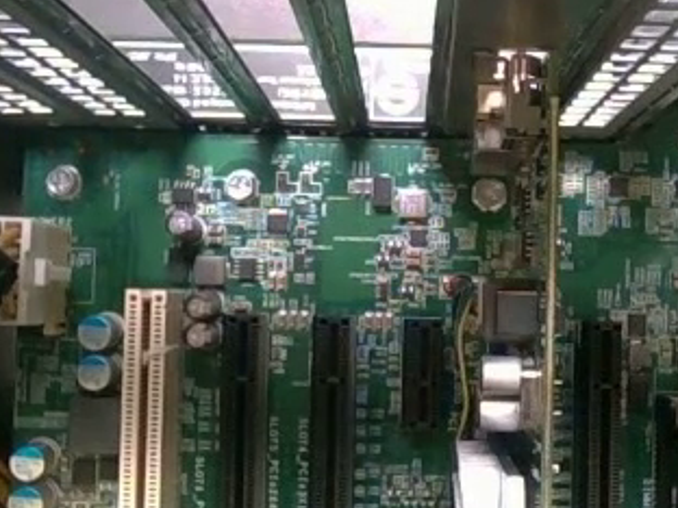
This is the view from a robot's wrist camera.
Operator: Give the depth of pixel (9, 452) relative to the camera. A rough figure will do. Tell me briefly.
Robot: Around 205mm.
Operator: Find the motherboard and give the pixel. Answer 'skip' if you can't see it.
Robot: (316, 222)
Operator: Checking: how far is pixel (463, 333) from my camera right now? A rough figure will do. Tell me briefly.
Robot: Roughly 195mm from the viewpoint.
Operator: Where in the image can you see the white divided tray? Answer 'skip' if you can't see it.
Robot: skip
